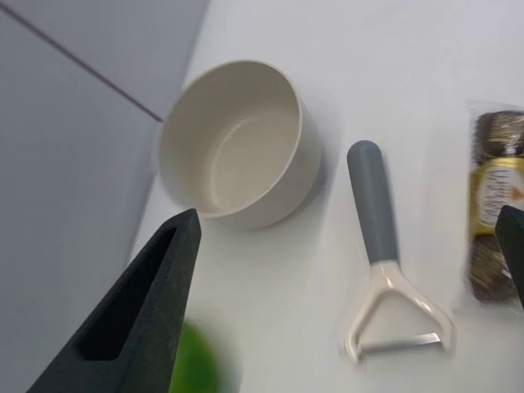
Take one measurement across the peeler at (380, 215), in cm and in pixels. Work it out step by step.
Physical size: about 14.1 cm
Opposite edges: (370, 142), (400, 349)
Apparent size = sqrt((400 - 370)^2 + (349 - 142)^2) = 209 px
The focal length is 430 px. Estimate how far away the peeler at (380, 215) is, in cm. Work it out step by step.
Depth = focal length * physical size / apparent size = 430 * 14.1 / 209 = 29.0 cm
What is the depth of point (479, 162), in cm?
26.0
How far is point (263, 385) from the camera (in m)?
0.302
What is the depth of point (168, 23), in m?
0.375
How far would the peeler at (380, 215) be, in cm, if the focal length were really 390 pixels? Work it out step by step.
Depth = focal length * physical size / apparent size = 390 * 14.1 / 209 = 26.3 cm
